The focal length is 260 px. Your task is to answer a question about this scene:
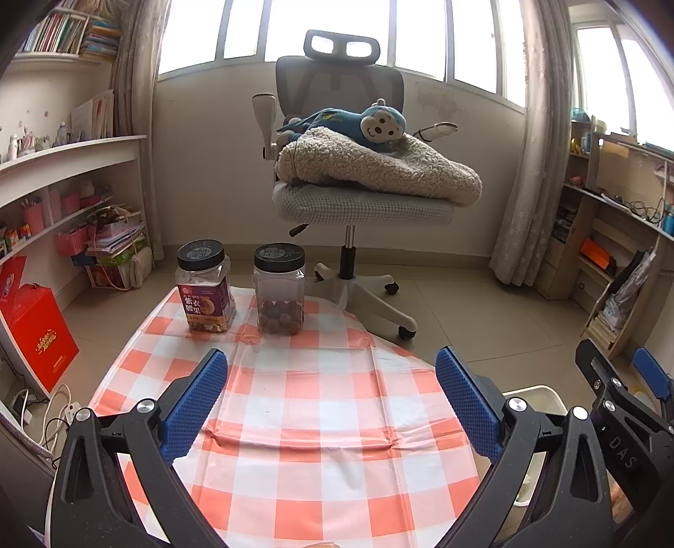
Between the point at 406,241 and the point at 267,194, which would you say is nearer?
the point at 267,194

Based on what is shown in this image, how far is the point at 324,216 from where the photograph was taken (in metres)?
0.525

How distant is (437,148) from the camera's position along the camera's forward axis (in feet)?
3.819

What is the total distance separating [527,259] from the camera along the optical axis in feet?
3.779

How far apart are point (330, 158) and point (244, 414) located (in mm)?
504

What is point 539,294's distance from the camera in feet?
4.115

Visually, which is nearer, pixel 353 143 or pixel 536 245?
pixel 353 143

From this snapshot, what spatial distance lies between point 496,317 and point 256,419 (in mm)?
1143

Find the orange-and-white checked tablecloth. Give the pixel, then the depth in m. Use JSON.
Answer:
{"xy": [320, 405], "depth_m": 0.366}

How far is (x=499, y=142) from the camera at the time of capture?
3.706 feet

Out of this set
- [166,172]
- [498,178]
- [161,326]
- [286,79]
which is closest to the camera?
[161,326]

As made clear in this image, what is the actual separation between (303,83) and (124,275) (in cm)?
120.1

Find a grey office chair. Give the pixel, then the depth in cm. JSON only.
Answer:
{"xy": [350, 198], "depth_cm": 53.7}

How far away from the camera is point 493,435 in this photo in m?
0.060

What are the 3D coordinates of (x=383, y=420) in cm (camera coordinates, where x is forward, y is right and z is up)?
(34.3, 7.8, -21.2)

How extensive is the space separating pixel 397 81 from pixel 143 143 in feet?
4.043

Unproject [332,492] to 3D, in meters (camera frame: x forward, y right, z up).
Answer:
(0.242, 0.000, -0.264)

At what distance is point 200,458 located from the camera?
25.7 centimetres

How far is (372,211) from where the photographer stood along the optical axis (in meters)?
0.538
